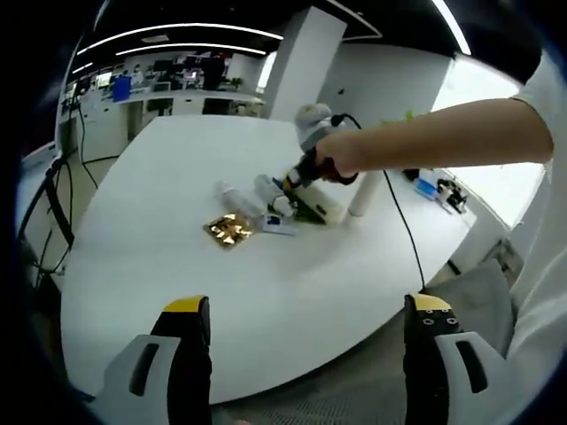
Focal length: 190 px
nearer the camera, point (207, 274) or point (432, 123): point (432, 123)
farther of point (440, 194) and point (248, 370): point (440, 194)
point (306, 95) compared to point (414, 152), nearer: point (414, 152)
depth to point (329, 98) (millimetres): 2994
